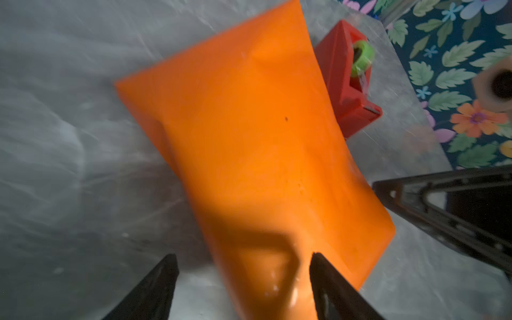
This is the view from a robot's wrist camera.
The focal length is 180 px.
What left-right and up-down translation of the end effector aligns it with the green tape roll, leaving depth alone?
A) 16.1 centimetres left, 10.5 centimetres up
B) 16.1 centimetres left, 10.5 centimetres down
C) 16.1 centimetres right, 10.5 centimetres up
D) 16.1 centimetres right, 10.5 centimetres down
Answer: C
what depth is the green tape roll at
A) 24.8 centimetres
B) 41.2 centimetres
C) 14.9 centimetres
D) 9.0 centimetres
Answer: A
